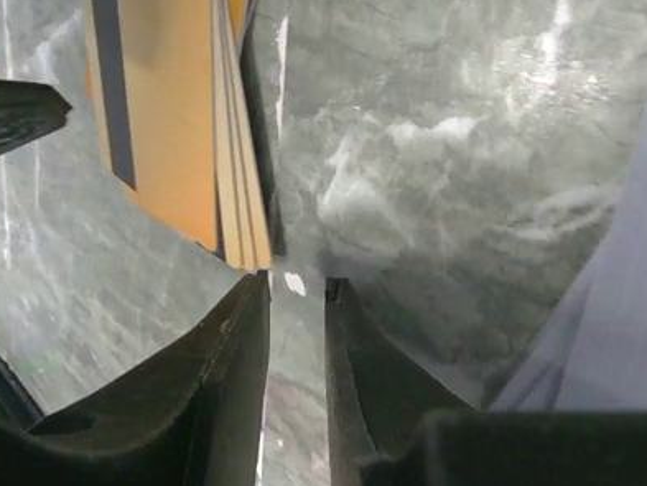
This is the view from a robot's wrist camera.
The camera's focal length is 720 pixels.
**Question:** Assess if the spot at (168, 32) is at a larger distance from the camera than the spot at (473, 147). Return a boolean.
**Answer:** True

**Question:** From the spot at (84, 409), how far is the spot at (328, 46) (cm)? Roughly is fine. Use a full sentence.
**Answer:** The spot at (328, 46) lies at a distance from the spot at (84, 409) of about 8 centimetres.

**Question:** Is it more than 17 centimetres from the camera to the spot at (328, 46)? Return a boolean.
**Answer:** False

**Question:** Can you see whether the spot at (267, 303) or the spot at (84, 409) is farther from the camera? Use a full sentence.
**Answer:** Out of the spot at (267, 303) and the spot at (84, 409), the one further from the camera is the spot at (267, 303).

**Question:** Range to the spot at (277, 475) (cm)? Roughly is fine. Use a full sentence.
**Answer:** The spot at (277, 475) has a depth from the camera of 22 centimetres.

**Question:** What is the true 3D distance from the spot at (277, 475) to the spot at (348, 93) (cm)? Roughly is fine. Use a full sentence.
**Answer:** Taking depth into account, the spot at (277, 475) and the spot at (348, 93) are 13 centimetres apart.

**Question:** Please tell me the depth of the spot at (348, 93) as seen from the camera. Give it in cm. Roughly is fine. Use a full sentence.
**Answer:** The distance between the camera and the spot at (348, 93) comes out to 13 centimetres.

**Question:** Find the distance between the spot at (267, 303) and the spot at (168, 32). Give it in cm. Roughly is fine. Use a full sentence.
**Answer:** The 3D distance between the spot at (267, 303) and the spot at (168, 32) comes to 6 centimetres.

